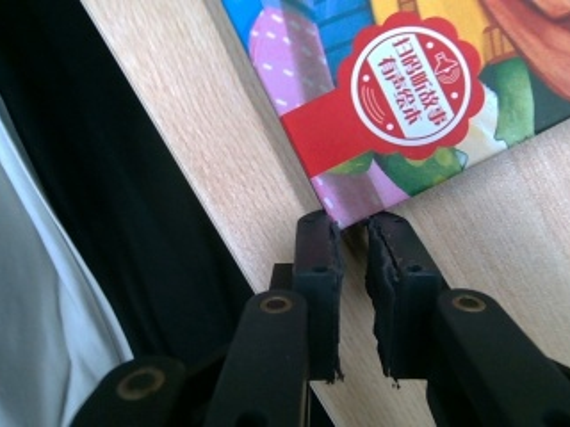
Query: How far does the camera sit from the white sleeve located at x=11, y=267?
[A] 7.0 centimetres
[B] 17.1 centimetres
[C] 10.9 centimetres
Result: [B] 17.1 centimetres
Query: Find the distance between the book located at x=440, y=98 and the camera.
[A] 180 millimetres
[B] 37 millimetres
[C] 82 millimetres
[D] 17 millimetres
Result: [C] 82 millimetres
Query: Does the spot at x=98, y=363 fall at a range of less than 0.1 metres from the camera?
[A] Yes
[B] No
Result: [B] No
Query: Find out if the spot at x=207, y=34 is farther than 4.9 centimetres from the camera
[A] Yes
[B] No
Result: [A] Yes
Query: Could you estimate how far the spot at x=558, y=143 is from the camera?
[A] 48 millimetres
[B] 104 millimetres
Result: [B] 104 millimetres
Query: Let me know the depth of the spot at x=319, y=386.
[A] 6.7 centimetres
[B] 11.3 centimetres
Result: [B] 11.3 centimetres
